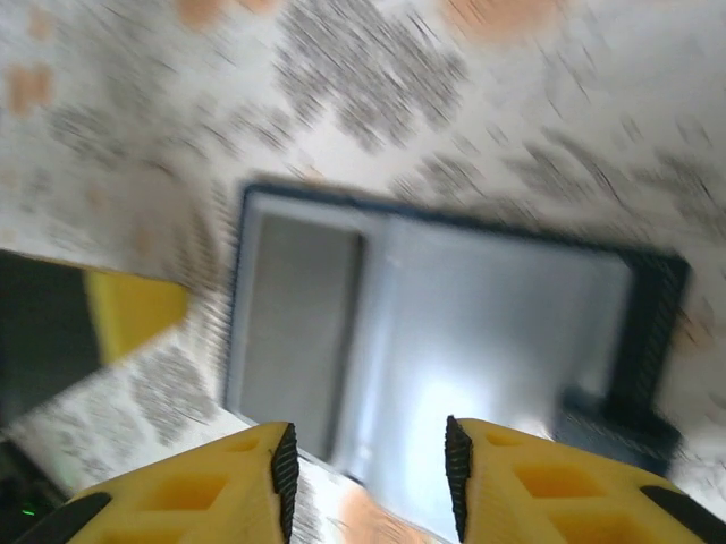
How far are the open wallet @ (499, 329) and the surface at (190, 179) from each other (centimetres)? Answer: That's roughly 16.3 centimetres.
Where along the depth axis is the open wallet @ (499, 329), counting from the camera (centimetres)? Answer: Close to 12.8 centimetres.
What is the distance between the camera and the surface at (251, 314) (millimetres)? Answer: About 187 millimetres from the camera.
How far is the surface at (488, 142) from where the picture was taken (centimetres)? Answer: Around 13.3 centimetres.
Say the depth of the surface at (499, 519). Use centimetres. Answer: Roughly 6.3 centimetres.
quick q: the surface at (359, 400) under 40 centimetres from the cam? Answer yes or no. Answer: yes
